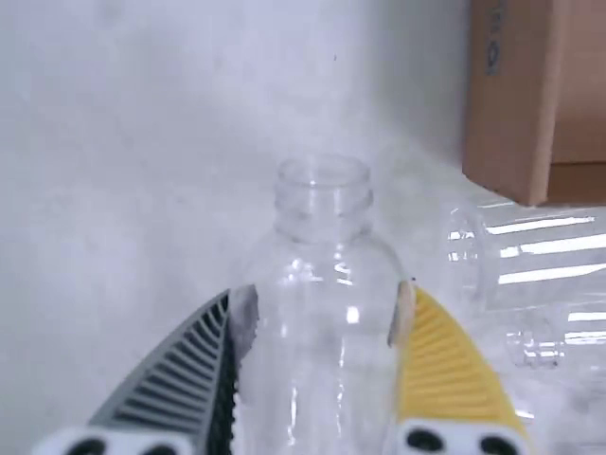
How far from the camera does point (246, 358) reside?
10.4 cm

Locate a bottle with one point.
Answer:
(323, 246)

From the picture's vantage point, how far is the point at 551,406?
0.642 ft

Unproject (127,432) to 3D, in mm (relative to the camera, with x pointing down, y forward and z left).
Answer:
(35, 74, 31)

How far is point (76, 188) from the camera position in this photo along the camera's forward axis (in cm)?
16.5

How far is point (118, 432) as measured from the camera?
0.074 metres

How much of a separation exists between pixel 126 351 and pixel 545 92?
183mm

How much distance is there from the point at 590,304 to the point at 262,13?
172 millimetres

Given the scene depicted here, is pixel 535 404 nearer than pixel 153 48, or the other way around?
pixel 153 48

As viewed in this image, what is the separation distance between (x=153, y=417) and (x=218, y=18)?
0.122 metres

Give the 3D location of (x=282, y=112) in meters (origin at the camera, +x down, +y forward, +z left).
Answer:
(-0.042, 0.153, 0.008)

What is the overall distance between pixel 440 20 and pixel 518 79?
0.048m

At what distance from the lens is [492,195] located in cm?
16.3

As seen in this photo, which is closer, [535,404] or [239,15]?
[239,15]

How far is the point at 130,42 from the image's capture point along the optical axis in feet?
0.478

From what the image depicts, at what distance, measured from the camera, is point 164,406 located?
0.269ft

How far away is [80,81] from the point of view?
151mm
